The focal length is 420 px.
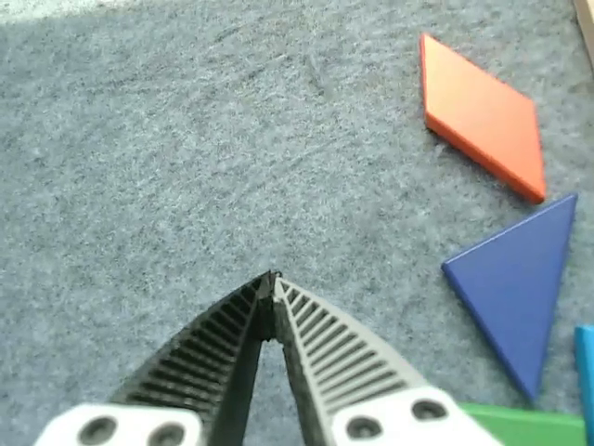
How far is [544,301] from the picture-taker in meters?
0.126

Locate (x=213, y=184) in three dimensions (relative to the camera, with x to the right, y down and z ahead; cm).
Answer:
(-3.5, -1.6, 17.4)

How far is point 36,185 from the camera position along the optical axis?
197 mm

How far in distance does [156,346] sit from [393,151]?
0.118 meters

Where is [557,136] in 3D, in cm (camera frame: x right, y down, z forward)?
(9.0, -3.0, 14.6)

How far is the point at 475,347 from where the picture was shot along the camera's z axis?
136mm

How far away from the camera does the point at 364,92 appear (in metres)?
0.167

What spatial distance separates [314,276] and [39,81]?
0.572 ft

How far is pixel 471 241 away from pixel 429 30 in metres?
0.086

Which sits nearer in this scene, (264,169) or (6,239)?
(264,169)

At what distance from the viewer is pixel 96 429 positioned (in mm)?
73

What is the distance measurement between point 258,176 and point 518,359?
0.362 ft

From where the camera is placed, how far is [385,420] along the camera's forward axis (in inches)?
2.78

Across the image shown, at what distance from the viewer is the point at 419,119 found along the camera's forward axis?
0.522 ft

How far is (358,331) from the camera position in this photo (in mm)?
96

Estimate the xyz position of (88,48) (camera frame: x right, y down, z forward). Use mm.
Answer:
(-104, -87, 210)

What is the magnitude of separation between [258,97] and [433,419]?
0.470 ft

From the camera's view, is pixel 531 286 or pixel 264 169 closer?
pixel 531 286

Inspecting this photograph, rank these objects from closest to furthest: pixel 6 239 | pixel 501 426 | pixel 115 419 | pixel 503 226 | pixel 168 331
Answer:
pixel 115 419, pixel 501 426, pixel 503 226, pixel 168 331, pixel 6 239

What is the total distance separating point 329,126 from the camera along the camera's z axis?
0.549 feet

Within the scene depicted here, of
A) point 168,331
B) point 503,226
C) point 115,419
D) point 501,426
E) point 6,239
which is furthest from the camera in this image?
point 6,239

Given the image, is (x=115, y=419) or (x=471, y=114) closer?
(x=115, y=419)

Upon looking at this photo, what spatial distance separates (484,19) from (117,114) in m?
0.162
